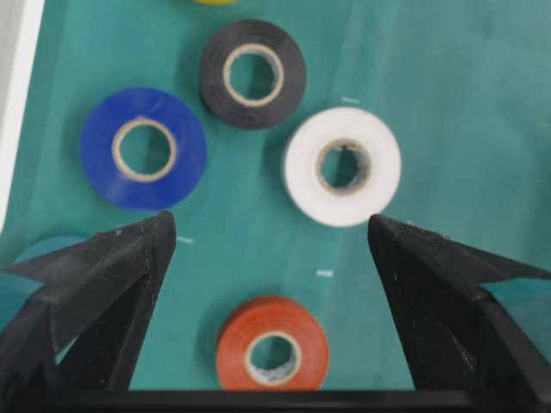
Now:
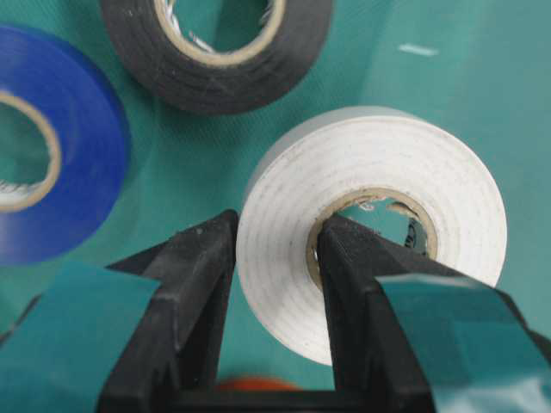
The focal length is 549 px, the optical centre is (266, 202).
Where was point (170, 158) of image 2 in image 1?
[225, 158]
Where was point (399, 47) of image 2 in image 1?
[340, 99]
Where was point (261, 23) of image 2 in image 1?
[271, 88]
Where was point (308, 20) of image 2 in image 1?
[294, 84]
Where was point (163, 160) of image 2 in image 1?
[221, 159]
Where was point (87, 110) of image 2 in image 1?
[190, 128]
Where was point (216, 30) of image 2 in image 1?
[249, 92]
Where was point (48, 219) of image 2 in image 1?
[167, 185]
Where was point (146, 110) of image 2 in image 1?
[214, 133]
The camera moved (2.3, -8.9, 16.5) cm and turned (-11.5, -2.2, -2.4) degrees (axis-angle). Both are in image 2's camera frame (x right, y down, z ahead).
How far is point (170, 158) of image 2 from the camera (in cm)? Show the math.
In image 1: (225, 158)
Lens distortion: small
With the camera's turn undone = (225, 158) rotated by (11.5, 2.2, 2.4) degrees = (249, 43)
Disparity in y = 43 − 158 = -115 px
Pixels from centre = 43 − 202 = -159 px
Depth = (focal length × move down − pixels from centre × move ahead) ÷ disparity = (549 × (-8.9) − (-159) × 16.5) ÷ (-115) = (-4886.1 − (-2623.5)) ÷ (-115) = -2262.6 ÷ (-115) = 19.7 cm
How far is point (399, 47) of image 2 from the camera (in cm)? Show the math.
In image 1: (340, 99)
Lens distortion: small
With the camera's turn undone = (340, 99) rotated by (11.5, 2.2, 2.4) degrees = (374, -18)
Disparity in y = -18 − 47 = -65 px
Pixels from centre = -18 − 202 = -220 px
Depth = (focal length × move down − pixels from centre × move ahead) ÷ disparity = (549 × (-8.9) − (-220) × 16.5) ÷ (-65) = (-4886.1 − (-3630)) ÷ (-65) = -1256.1 ÷ (-65) = 19.3 cm
